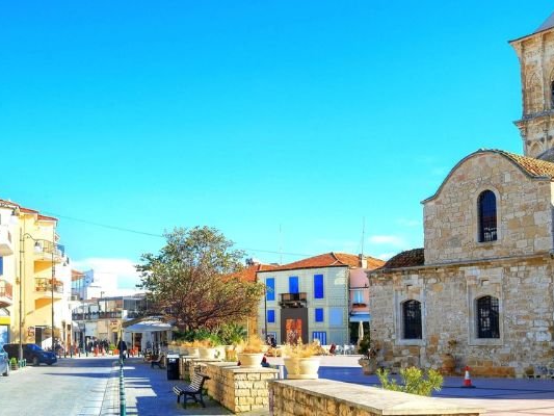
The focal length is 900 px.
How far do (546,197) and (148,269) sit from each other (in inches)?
1003

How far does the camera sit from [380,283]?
1363 inches

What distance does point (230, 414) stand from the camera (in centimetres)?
1819

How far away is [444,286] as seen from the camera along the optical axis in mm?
32222

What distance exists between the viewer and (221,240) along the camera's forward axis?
164 feet

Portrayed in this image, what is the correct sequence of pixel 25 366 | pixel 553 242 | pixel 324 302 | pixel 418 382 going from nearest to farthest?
1. pixel 418 382
2. pixel 553 242
3. pixel 25 366
4. pixel 324 302

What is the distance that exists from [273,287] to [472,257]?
41.5m

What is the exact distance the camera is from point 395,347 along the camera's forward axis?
33.8 m

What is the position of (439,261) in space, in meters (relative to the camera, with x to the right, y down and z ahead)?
(5.90, 1.95, 32.63)

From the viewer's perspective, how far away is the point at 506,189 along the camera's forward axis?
3041cm

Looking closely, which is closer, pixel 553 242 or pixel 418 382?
pixel 418 382

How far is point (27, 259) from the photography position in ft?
225

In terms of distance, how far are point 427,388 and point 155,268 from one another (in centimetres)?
3633

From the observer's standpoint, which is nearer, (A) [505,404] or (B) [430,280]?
(A) [505,404]

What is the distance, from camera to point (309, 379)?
14.3m

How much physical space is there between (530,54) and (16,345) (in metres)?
30.4

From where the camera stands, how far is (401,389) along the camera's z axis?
1440cm

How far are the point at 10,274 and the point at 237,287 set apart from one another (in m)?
20.6

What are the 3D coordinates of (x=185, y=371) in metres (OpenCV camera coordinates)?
(-3.16, 5.66, 31.00)

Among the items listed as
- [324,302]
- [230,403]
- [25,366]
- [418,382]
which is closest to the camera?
[418,382]

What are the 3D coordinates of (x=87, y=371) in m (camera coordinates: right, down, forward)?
(-8.61, 7.45, 40.81)

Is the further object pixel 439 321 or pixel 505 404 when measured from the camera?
pixel 439 321

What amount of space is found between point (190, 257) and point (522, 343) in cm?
2331
